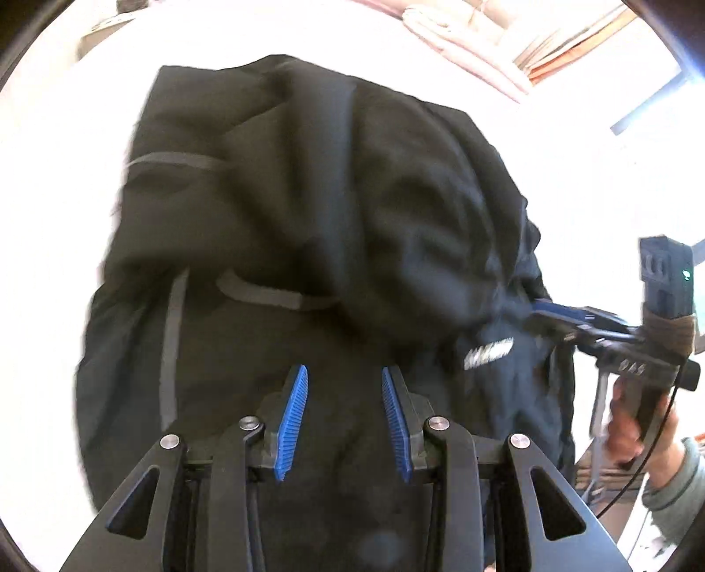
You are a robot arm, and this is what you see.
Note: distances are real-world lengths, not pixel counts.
Q1. I'd like to know the distance between point (x=570, y=261) and point (x=525, y=190). No need to be exact.
A1. 11 inches.

Q2. Compute the norm of the vector from point (x=521, y=165) to point (x=532, y=175). No need to be exact.
A2. 3 inches.

Q3. How far from the camera would you say point (x=239, y=434) is? No need to be exact.
A3. 3 inches.

Q4. How far is point (x=543, y=353) from me, looking through this camera? No need to be exact.
A4. 11 inches.

Q5. Taking 14 inches as the threshold, is point (x=570, y=261) beyond it from the camera? Return a boolean.
A5. True

Q6. Tell me which of point (x=246, y=456) and point (x=521, y=165) is more distant from the lens.
A6. Point (x=521, y=165).

Q7. Depth to point (x=525, y=190), please. No need to be exact.
A7. 25 inches.

Q8. does the camera sit more than 10 inches from point (x=532, y=175)
Return a boolean.
A8. True

